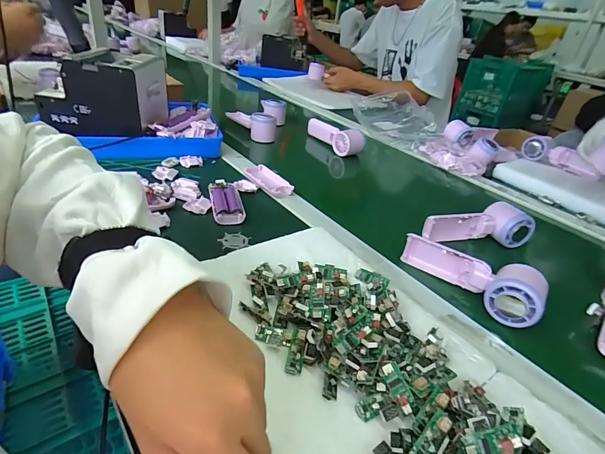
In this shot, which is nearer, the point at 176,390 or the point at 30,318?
the point at 176,390

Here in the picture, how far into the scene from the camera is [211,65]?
1561 mm

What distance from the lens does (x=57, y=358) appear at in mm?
681

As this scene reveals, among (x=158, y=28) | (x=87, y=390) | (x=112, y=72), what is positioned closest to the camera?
(x=112, y=72)

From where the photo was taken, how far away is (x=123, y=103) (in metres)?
0.609

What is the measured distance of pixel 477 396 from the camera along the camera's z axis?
0.976 ft

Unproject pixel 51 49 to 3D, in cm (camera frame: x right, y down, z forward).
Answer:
(-83.5, -59.0, 119.3)

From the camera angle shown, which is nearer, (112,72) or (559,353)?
(559,353)

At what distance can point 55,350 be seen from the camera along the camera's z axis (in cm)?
69.0

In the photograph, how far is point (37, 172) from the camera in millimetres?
257

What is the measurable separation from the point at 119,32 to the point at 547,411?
2.724 m

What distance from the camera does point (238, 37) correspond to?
5.077 ft

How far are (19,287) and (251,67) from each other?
110.3 centimetres

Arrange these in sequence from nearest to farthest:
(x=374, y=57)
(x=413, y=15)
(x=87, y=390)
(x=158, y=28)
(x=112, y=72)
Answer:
(x=112, y=72) → (x=87, y=390) → (x=413, y=15) → (x=374, y=57) → (x=158, y=28)

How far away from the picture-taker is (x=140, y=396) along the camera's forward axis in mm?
191

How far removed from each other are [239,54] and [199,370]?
5.230 ft

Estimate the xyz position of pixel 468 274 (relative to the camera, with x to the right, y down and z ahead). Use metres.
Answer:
(0.201, 0.057, 0.434)

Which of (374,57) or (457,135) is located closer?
(457,135)

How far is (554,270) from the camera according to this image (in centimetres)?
70.3

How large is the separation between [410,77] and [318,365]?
117.7 cm

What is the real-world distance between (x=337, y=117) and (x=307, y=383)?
3.041 ft

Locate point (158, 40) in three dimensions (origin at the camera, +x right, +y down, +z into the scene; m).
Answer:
(-0.767, -0.992, 1.905)

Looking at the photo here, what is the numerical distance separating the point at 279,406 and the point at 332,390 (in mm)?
44
